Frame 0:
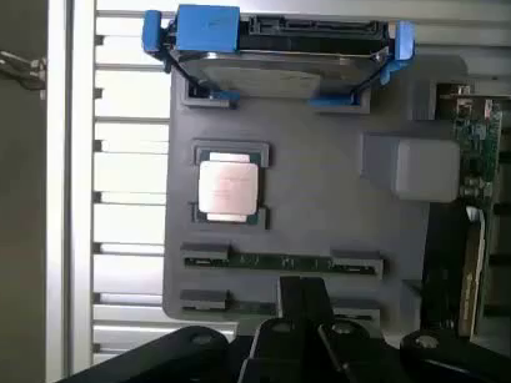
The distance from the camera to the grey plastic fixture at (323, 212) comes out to 37 cm.
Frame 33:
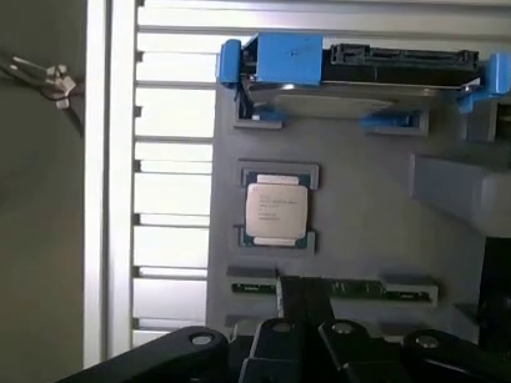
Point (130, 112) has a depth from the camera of 36 cm.
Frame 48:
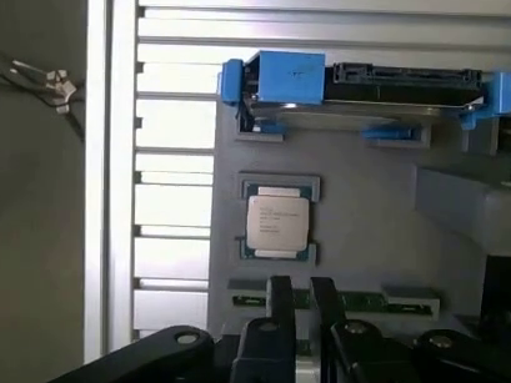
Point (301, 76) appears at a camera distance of 19 cm.
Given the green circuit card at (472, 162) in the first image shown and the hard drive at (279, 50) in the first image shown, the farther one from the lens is the green circuit card.
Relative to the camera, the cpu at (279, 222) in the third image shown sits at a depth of 34 cm.
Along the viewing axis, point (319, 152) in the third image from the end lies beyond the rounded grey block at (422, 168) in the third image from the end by 14 cm.
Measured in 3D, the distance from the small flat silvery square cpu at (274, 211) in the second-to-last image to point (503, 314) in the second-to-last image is 16 cm.
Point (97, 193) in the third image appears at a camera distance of 36 cm.
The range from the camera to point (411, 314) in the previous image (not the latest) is 35 cm.
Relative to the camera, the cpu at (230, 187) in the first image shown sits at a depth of 35 cm.
